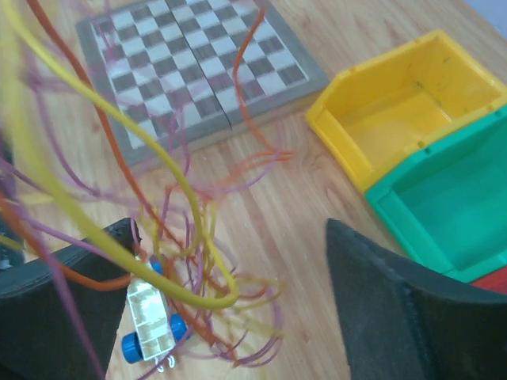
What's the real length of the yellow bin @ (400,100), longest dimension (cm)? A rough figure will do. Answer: It measures roughly 18 centimeters.
